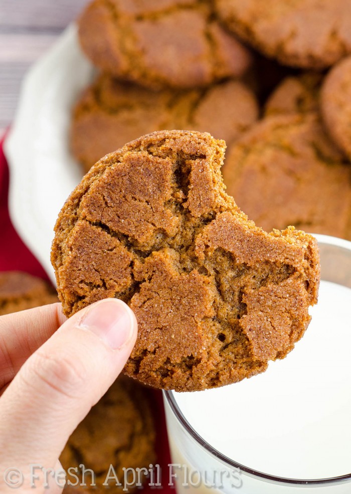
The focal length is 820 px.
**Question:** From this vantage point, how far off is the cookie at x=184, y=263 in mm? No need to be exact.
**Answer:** 237 mm

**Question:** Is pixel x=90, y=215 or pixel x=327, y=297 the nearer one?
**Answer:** pixel x=90, y=215

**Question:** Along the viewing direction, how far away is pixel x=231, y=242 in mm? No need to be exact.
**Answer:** 233 mm

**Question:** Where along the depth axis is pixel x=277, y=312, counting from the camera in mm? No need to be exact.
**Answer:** 231 mm

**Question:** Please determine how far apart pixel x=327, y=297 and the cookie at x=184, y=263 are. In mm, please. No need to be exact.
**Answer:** 71 mm

